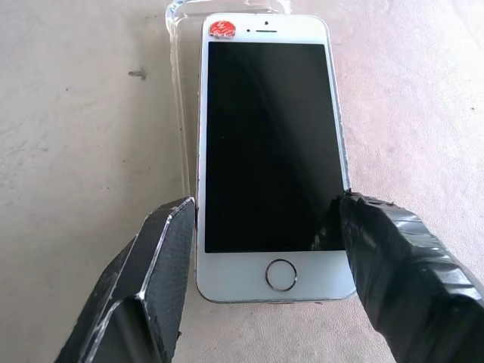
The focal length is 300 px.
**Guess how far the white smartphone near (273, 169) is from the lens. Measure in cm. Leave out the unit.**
10.8

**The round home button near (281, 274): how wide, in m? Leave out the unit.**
0.010

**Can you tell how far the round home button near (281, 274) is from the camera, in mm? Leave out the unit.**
96

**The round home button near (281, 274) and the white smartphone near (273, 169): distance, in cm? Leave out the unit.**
3.6

